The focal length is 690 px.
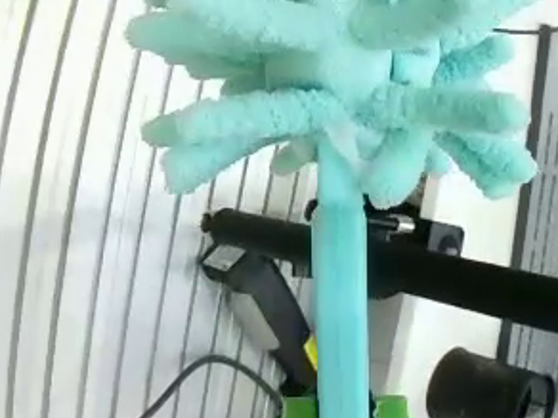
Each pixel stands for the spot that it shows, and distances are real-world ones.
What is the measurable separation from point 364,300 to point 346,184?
0.022 m

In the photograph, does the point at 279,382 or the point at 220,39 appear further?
the point at 279,382

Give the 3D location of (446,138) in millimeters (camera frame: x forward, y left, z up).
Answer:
(124, -30, 13)

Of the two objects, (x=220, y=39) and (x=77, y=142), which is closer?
(x=220, y=39)

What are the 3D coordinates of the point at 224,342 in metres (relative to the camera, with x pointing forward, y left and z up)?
(0.594, 0.048, -0.115)

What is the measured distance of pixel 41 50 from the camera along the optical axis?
450mm

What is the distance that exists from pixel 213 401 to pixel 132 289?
0.136m

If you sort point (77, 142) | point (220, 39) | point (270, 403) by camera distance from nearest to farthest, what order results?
point (220, 39), point (77, 142), point (270, 403)

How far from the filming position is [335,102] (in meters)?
0.111

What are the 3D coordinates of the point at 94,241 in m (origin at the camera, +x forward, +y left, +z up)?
(0.502, 0.137, -0.022)

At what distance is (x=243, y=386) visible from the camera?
0.613 meters

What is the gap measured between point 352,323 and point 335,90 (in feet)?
0.136

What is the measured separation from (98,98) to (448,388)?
408 millimetres

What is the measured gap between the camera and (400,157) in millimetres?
116

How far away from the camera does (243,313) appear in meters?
0.587

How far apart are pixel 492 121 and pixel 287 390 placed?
552mm

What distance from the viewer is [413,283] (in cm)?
32.4

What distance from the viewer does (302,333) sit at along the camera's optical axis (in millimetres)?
612

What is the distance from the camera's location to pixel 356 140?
115 mm

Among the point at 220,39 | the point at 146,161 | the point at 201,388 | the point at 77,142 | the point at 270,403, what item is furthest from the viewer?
the point at 270,403

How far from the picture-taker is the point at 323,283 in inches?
4.82

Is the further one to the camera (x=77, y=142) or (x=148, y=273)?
(x=148, y=273)

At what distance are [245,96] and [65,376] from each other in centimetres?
44.1
